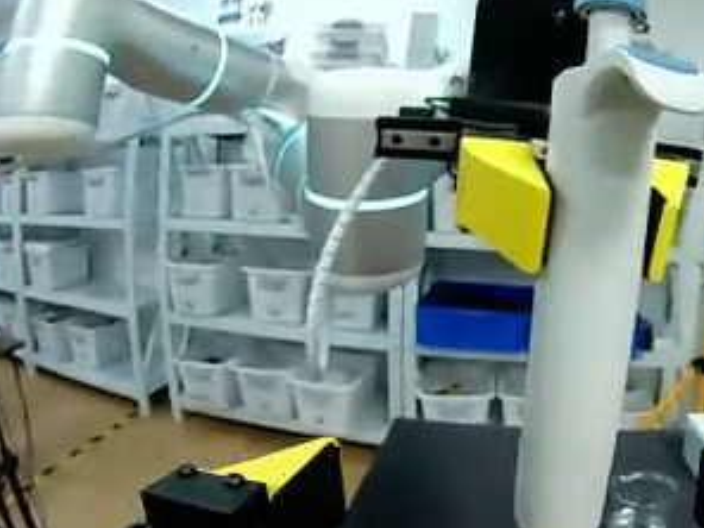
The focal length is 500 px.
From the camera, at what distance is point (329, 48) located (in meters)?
1.964

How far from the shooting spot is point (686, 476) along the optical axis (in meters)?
0.497

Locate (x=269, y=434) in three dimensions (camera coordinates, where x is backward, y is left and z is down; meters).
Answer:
(-2.253, 0.422, 0.771)

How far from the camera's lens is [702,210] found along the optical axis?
5.830 feet

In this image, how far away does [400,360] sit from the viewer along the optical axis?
1.964 meters

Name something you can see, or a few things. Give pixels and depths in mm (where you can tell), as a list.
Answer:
- pipette (586,312): 108 mm
- beaker (638,522)

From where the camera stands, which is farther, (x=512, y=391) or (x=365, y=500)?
(x=512, y=391)

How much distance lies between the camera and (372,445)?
2163 mm

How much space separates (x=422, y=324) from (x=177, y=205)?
1.378m

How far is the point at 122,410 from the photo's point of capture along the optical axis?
2.444m

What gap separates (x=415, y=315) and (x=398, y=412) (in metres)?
0.419

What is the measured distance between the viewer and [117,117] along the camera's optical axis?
2.379 metres

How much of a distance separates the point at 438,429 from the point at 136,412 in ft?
7.302

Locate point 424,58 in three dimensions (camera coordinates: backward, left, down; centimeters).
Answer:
(-178.8, -23.6, -77.8)

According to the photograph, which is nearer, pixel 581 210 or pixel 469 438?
pixel 581 210

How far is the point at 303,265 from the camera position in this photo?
253.2 cm

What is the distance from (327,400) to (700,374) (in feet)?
4.835

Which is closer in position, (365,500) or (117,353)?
(365,500)
